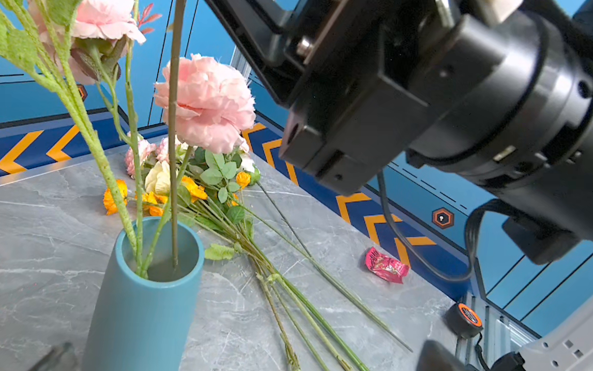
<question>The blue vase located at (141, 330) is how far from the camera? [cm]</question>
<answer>26.3 centimetres</answer>
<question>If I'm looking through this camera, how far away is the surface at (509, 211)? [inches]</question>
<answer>7.0 inches</answer>
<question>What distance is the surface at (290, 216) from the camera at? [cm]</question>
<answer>77.0 centimetres</answer>
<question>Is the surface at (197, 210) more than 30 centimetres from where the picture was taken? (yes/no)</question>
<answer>yes</answer>
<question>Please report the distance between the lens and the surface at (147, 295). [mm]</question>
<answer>246 millimetres</answer>
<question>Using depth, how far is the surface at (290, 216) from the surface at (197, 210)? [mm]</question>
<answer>219 millimetres</answer>
